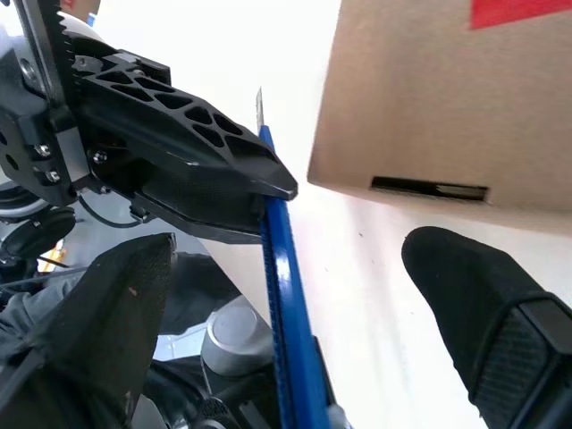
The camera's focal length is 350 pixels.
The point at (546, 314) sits 6 cm from the camera.
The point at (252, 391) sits 40 cm from the camera.
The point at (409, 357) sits 18 cm from the camera.
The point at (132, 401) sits 7 cm from the camera.
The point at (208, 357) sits 45 cm from the camera.
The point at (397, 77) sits 12 cm from the camera.
